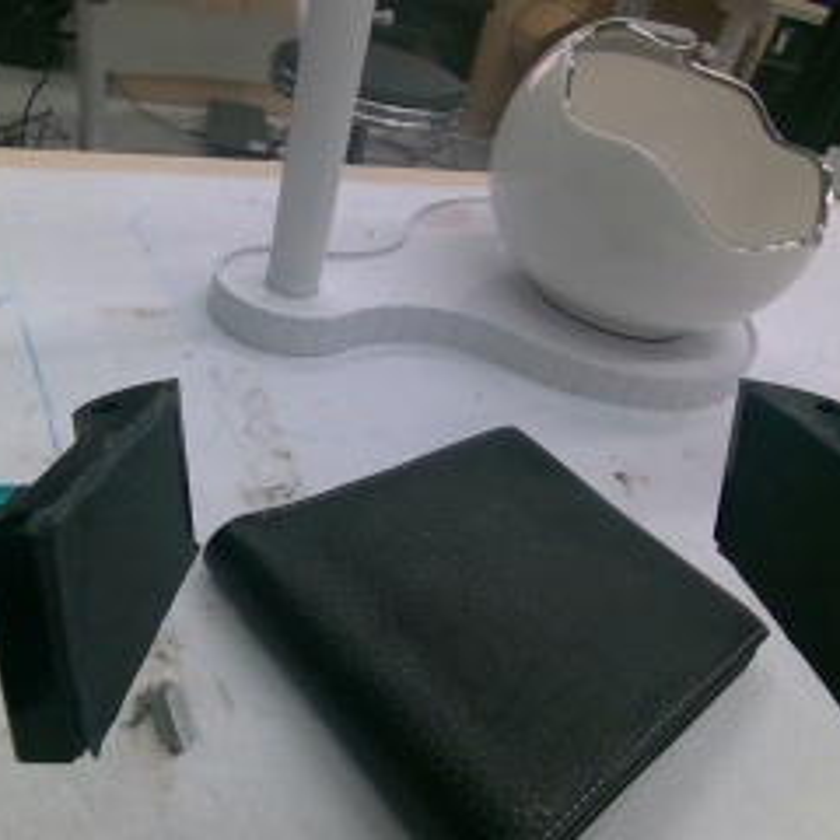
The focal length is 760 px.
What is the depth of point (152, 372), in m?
0.244
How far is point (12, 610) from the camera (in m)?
0.065
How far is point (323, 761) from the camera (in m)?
0.156
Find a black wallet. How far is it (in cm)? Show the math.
Pixel: (505, 638)
Endpoints: (349, 487), (636, 774)
Size in the image = √((636 - 349)² + (774 - 487)²) = 406 px
Physical size ≈ 9.4 cm
Depth = focal length × physical size / size in the image = 760 × 9.4 / 406 = 17.6 cm
